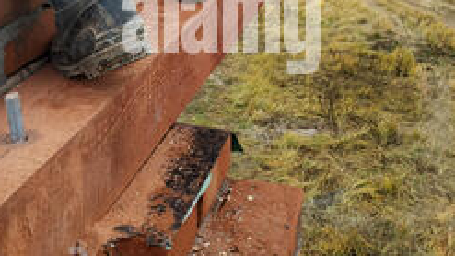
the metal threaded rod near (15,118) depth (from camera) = 39.1 in
